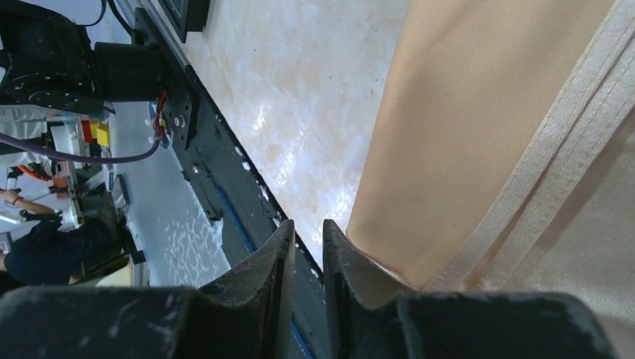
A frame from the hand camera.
**Next: the spot at pixel (x=35, y=237) or the spot at pixel (x=140, y=80), which is closer to the camera?**
spot at pixel (x=140, y=80)

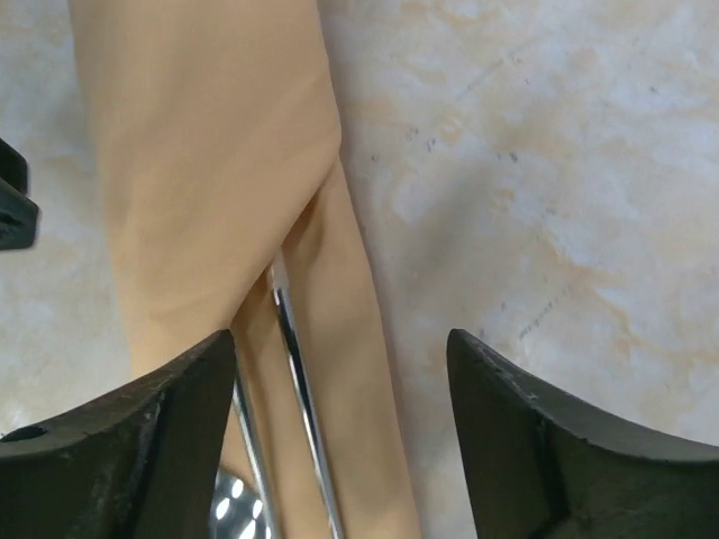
**Next: the spot at pixel (x=518, y=401) or the spot at pixel (x=473, y=370), which is closer to the camera?**
spot at pixel (x=518, y=401)

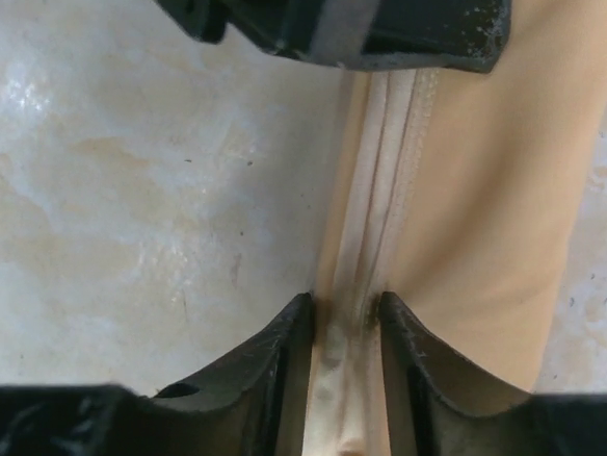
**Next: the spot at pixel (x=602, y=399) or the spot at pixel (x=490, y=151), which is closer to the camera?**
spot at pixel (x=602, y=399)

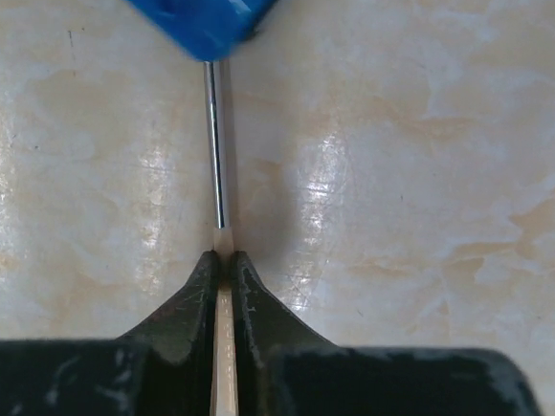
**Next: the spot at pixel (x=475, y=30) or the spot at pixel (x=382, y=248), which is closer to the camera?**
spot at pixel (x=475, y=30)

